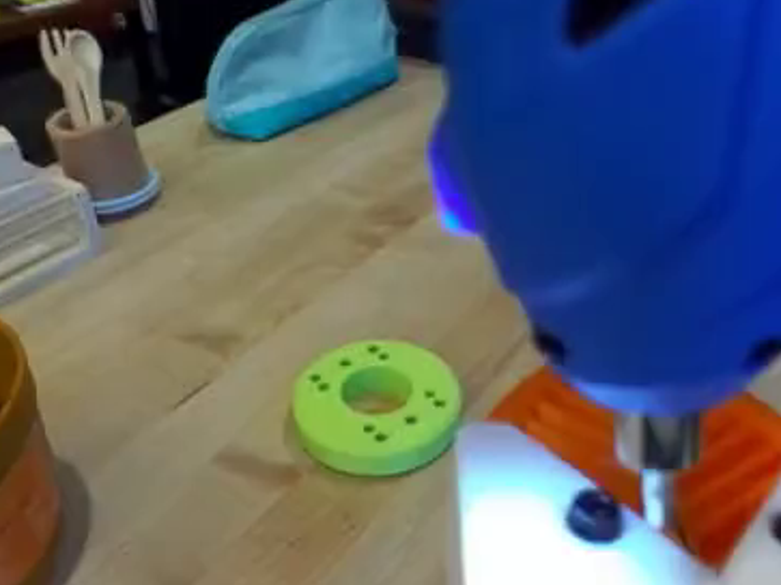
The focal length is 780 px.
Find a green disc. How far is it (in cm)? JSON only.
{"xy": [377, 390], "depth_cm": 42.7}
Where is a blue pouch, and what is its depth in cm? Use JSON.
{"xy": [306, 56], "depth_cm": 72.2}
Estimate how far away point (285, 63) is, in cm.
70.7
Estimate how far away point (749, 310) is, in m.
0.108
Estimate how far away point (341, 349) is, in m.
0.434
